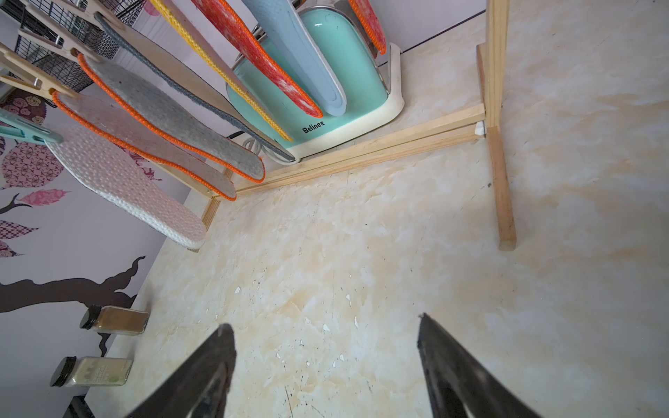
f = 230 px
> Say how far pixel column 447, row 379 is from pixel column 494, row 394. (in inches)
About 0.7 inches.
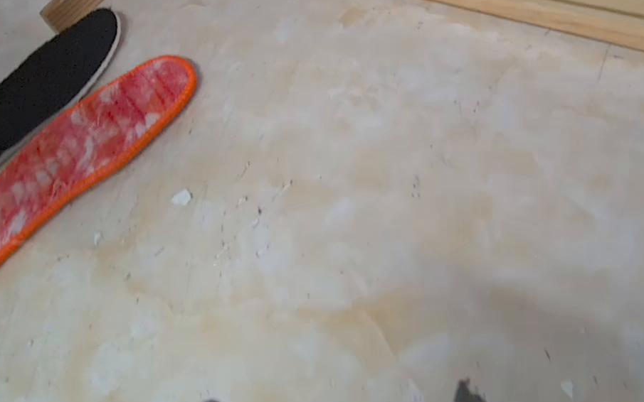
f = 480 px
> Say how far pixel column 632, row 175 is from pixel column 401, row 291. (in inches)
About 5.1 inches.
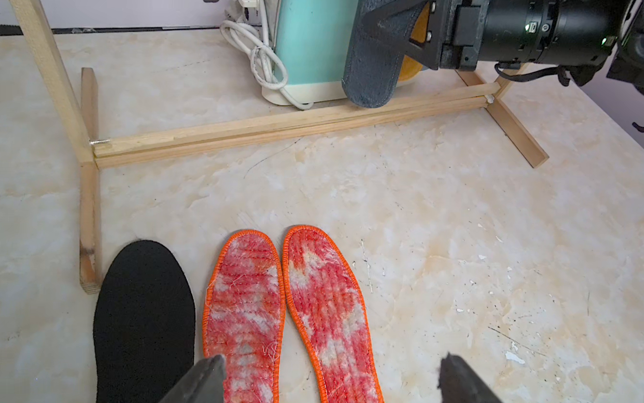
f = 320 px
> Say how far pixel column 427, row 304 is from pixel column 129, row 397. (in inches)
About 11.1 inches.
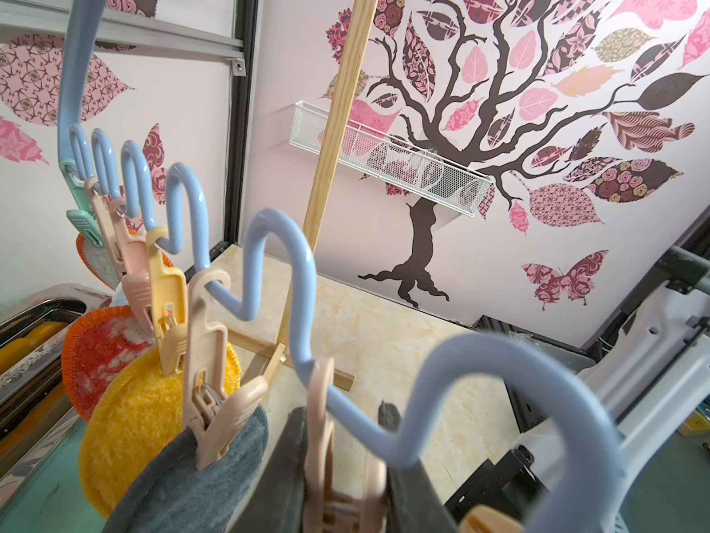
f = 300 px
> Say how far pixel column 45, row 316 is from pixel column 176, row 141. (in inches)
About 14.7 inches.
